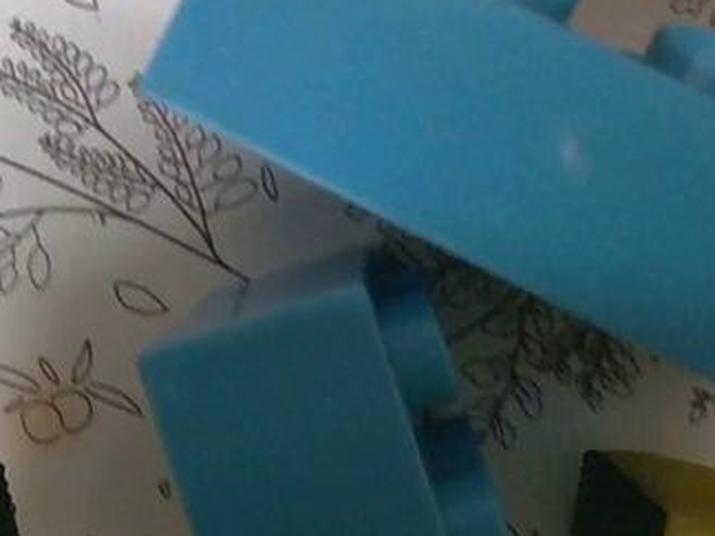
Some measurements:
Measured in 3D, the distance from the small blue brick at (325, 519) to the point at (153, 252) is 4.1cm.
distance from the point at (393, 89) to the point at (263, 510) is roughly 3.5cm
Of the point at (153, 515) and the small blue brick at (325, 519), the more distant from the viewpoint is the point at (153, 515).
The camera sees the point at (654, 106) at a depth of 6.4cm.
Taking the point at (429, 331) as the reference, the point at (153, 252) is farther away by 2.8cm.
In the real scene, the point at (546, 287) and the point at (654, 106) are separated by 1.6cm, point to point.
The direct distance between the point at (153, 515) and the point at (429, 331) works out to 4.9cm.
